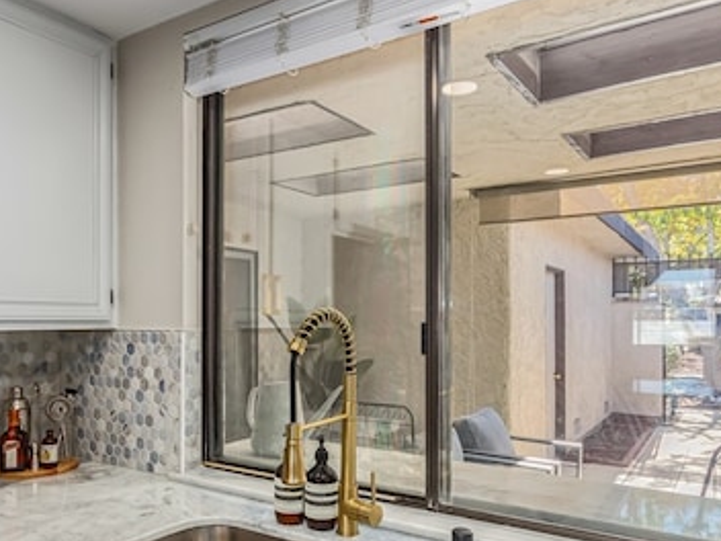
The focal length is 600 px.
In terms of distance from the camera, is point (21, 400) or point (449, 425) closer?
point (449, 425)

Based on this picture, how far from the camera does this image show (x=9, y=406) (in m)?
1.84

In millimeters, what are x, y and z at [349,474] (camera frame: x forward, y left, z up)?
(1386, 31, -486)

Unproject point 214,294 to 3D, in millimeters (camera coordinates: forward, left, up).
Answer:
(1856, 469, -78)

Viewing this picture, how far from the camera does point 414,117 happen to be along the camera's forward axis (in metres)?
1.59

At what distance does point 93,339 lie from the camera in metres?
1.97

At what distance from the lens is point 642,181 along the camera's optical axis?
1.41m

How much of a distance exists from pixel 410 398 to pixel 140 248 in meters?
1.00

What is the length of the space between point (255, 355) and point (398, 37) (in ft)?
3.18

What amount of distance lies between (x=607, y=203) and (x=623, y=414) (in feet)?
1.56

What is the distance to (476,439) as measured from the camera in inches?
60.2

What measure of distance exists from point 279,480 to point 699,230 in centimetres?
106

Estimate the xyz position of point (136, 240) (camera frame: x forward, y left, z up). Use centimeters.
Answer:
(191, 74, 9)

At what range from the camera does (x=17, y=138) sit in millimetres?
1630

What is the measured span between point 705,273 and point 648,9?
1.90 ft

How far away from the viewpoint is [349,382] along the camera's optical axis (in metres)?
1.43

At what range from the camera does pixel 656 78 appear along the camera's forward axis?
142cm

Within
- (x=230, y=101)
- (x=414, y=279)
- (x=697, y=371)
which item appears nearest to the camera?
(x=697, y=371)

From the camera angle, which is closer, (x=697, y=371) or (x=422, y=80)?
(x=697, y=371)

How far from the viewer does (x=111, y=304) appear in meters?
1.89

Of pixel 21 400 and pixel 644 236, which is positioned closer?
pixel 644 236

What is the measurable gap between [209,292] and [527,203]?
0.95m

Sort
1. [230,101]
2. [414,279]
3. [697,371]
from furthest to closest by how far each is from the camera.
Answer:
1. [230,101]
2. [414,279]
3. [697,371]
